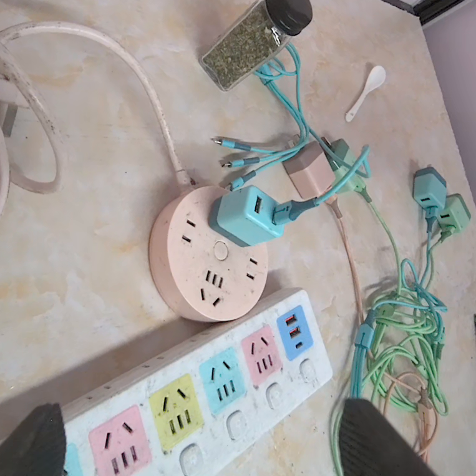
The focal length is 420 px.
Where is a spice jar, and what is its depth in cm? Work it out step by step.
Position in the image: (277, 15)
Endpoints: (241, 16), (275, 54)
Apparent size = √((275 − 241)² + (54 − 16)²) = 51 px
Physical size ≈ 4.2 cm
Depth = focal length × physical size ÷ apparent size = 420 × 4.2 ÷ 51 = 34.6 cm
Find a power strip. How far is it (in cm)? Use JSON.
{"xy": [157, 432], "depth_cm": 26.6}
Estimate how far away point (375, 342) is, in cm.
44.6
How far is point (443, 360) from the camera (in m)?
0.53
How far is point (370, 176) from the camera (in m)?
0.54
